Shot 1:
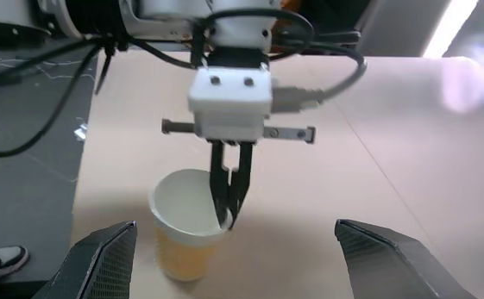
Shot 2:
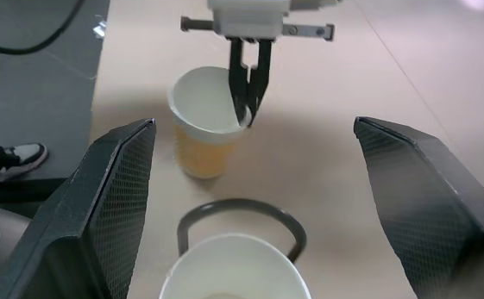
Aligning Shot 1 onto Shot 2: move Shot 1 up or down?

up

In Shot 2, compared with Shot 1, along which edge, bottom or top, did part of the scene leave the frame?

top

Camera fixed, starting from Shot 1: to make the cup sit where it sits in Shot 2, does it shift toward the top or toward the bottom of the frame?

toward the top

